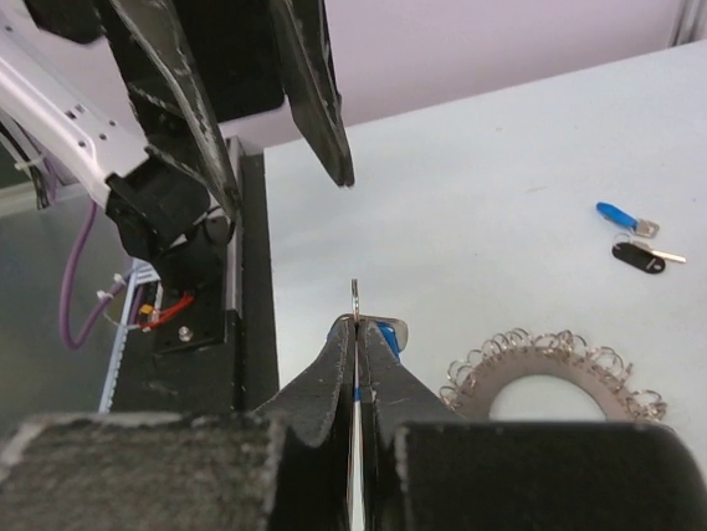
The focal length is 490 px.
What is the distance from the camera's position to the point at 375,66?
28.41 inches

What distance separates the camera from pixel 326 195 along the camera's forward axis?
61.8 centimetres

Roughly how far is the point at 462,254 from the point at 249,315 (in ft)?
0.76

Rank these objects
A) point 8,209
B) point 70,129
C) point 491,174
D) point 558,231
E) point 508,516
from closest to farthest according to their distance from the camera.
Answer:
point 508,516 → point 70,129 → point 558,231 → point 491,174 → point 8,209

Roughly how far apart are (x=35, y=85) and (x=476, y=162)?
46.6 cm

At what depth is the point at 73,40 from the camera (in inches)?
11.24

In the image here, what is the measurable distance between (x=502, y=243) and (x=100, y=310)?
0.44 meters

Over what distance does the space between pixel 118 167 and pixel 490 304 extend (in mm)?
354

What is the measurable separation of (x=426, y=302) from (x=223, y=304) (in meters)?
0.21

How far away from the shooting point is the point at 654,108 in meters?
0.62

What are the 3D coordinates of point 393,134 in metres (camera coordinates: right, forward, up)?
(0.056, 0.689, 0.184)

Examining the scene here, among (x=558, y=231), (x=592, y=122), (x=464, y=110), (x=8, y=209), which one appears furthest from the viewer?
(x=8, y=209)

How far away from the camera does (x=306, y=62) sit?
6.13 inches

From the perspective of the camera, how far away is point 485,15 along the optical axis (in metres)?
0.69

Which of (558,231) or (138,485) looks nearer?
(138,485)

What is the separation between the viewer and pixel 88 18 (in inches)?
10.41

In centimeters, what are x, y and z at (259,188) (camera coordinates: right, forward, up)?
(-12.8, 66.3, 10.4)

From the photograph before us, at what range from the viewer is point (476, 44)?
719mm

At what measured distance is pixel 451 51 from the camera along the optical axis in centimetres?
72.1

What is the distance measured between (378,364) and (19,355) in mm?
564

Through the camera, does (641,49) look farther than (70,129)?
Yes

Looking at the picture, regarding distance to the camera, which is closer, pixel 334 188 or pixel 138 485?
pixel 138 485

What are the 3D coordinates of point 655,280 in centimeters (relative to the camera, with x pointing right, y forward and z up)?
(27.5, 43.4, -1.4)
